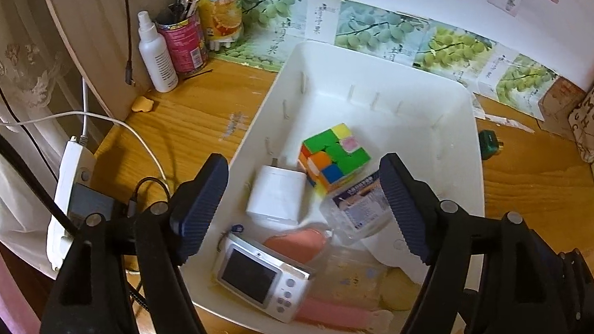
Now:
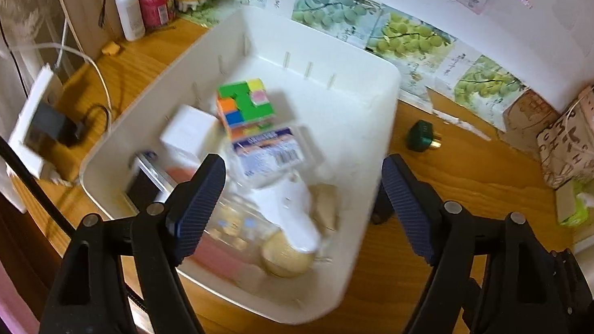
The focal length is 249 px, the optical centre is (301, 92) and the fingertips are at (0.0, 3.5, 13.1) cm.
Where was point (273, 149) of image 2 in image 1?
[374, 195]
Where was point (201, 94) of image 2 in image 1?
[271, 147]
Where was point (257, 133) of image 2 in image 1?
[354, 181]
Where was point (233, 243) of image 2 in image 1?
[357, 296]
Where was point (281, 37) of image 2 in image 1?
[341, 69]
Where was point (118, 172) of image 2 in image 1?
[208, 258]
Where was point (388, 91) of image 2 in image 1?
[457, 110]
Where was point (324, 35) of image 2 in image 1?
[382, 60]
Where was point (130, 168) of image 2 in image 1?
[220, 250]
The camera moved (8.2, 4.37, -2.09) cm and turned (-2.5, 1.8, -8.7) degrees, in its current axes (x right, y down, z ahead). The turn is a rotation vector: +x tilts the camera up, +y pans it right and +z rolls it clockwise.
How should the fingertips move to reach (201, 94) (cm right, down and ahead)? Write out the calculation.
In image 1: (271, 147)
Lens distortion: too large to triangulate
Depth by eye ≈ 31.7 cm
Right of the camera ≈ -13.6 cm
Down from the camera ≈ 0.3 cm
From the fingertips = (right, down, depth) - fingertips = (-13.6, 0.3, 31.7) - (0.0, 3.5, 13.1) = (-13.6, -3.2, 18.6) cm
Is that point where the fingertips would close? no
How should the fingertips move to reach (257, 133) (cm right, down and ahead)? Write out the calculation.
In image 1: (354, 181)
Lens distortion: small
With the camera's turn undone = (354, 181) rotated by (2.5, -1.8, 8.7) degrees = (332, 175)
Shift in x = 332 - 257 = 75 px
Pixels from centre = 332 - 301 = 31 px
Depth = (focal length * move right - pixels from centre * move ahead) / shift = (249 * 8.2 - 31 * (-2.09)) / 75 = (2041.8 - (-64.79)) / 75 = 2106.59 / 75 = 28.1 cm
Right of the camera = (x - centre x) * depth / focal length = (257 - 301) * 28.1 / 249 = -5.0 cm
Down from the camera = (y - centre y) * depth / focal length = (133 - 92) * 28.1 / 249 = 4.6 cm
From the fingertips = (right, down, depth) - fingertips = (-5.0, 4.6, 28.1) - (0.0, 3.5, 13.1) = (-5.0, 1.1, 15.0) cm
Is that point where the fingertips would close? no
